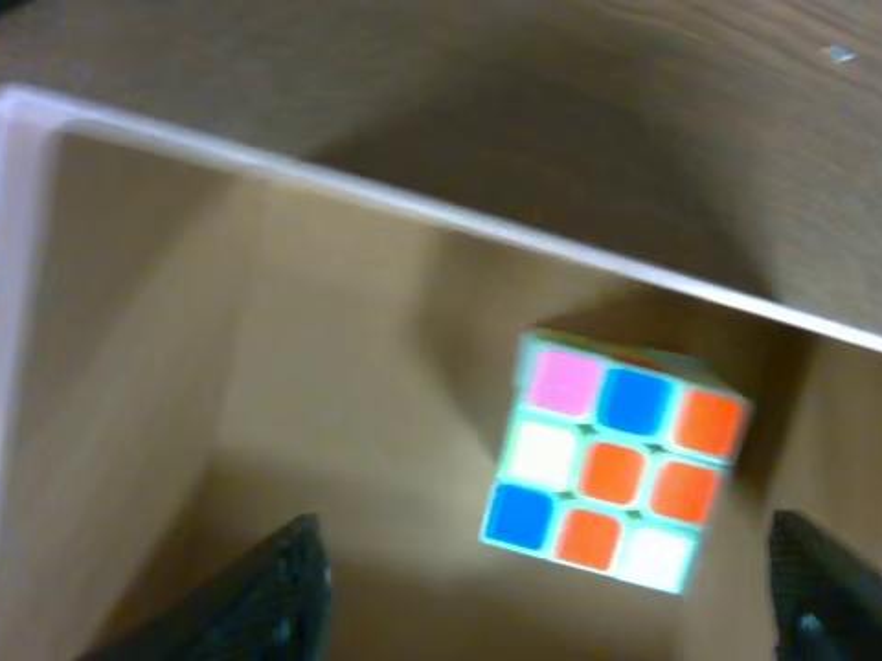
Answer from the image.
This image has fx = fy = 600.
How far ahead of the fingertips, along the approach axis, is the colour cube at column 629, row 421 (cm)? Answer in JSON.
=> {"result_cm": 5.9}
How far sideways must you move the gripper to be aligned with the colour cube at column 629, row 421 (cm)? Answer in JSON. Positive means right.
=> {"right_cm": 2.5}
